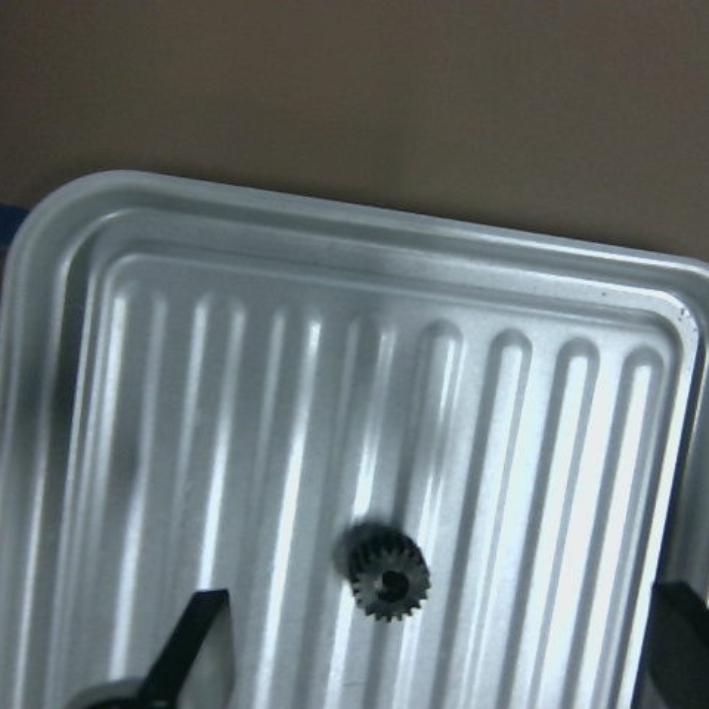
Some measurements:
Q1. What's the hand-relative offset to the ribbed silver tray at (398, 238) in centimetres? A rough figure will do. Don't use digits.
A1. left one centimetre, then up nine centimetres, then forward three centimetres

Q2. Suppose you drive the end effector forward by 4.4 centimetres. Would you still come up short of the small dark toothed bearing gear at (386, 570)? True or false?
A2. false

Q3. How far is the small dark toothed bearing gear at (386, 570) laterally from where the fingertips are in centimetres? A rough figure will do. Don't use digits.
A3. left one centimetre

